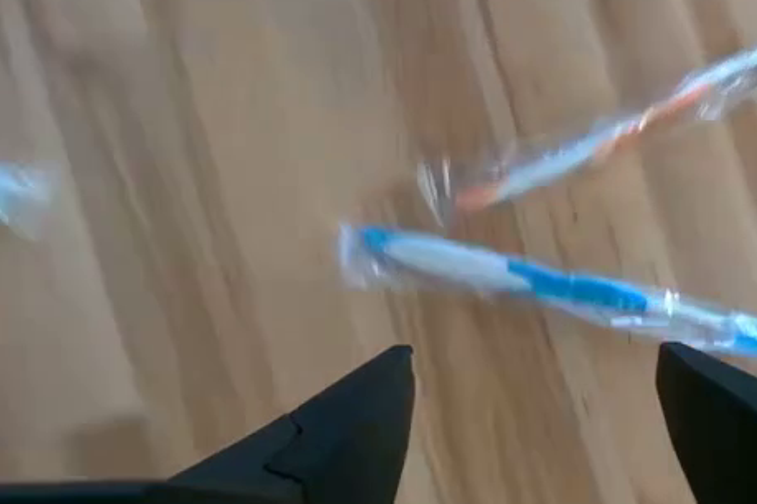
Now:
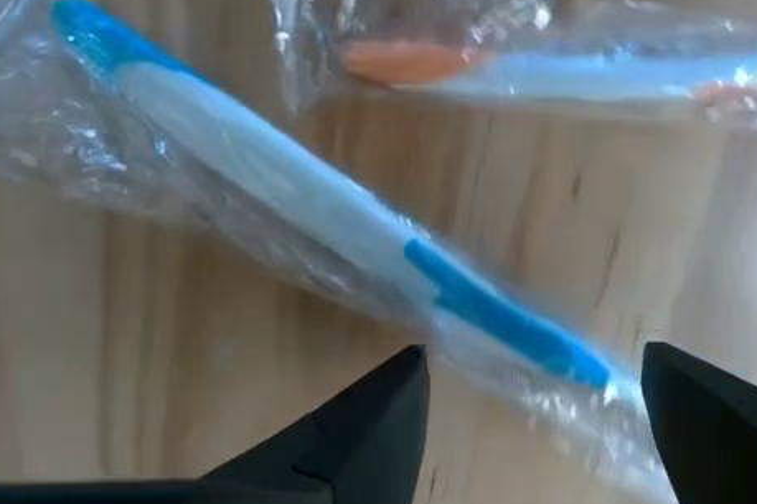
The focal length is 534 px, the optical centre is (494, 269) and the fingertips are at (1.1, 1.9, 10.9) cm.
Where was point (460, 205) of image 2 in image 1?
[525, 243]
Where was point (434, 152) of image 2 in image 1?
[504, 225]
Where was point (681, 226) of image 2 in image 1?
[642, 209]
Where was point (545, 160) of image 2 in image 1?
[553, 209]
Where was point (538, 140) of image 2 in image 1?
[547, 204]
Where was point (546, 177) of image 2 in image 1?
[558, 218]
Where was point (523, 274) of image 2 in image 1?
[570, 261]
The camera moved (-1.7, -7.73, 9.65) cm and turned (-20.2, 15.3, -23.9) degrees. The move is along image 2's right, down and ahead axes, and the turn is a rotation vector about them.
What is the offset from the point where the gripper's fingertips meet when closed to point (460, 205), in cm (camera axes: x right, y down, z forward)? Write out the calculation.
In image 1: (525, 243)
Lens distortion: small
Corrected for the turn = (525, 243) rotated by (20.2, -15.3, 23.9) degrees = (431, 30)
Disparity in y = 30 - 205 = -175 px
Pixels from centre = 30 - 269 = -239 px
Depth = (focal length * move down - pixels from centre * move ahead) / disparity = (534 * (-7.73) - (-239) * 9.65) / (-175) = (-4127.82 - (-2306.35)) / (-175) = -1821.47 / (-175) = 10.4 cm
Right of the camera = (x - centre x) * depth / focal length = (460 - 494) * 10.4 / 534 = -0.7 cm
Down from the camera = (y - centre y) * depth / focal length = (205 - 269) * 10.4 / 534 = -1.2 cm
From the fingertips = (right, down, depth) - fingertips = (-0.7, -1.2, 10.4) - (1.1, 1.9, 10.9) = (-1.8, -3.1, -0.5) cm
Would the fingertips close on that exact spot? no
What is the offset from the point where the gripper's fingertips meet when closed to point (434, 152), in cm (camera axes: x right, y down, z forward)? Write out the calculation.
In image 1: (504, 225)
Lens distortion: small
Corrected for the turn = (504, 225) rotated by (20.2, -15.3, 23.9) degrees = (418, -1)
Disparity in y = -1 - 152 = -153 px
Pixels from centre = -1 - 269 = -270 px
Depth = (focal length * move down - pixels from centre * move ahead) / disparity = (534 * (-7.73) - (-270) * 9.65) / (-153) = (-4127.82 - (-2605.5)) / (-153) = -1522.32 / (-153) = 9.9 cm
Right of the camera = (x - centre x) * depth / focal length = (434 - 494) * 9.9 / 534 = -1.1 cm
Down from the camera = (y - centre y) * depth / focal length = (152 - 269) * 9.9 / 534 = -2.2 cm
From the fingertips = (right, down, depth) - fingertips = (-1.1, -2.2, 9.9) - (1.1, 1.9, 10.9) = (-2.2, -4.1, -1.0) cm
Would the fingertips close on that exact spot? no
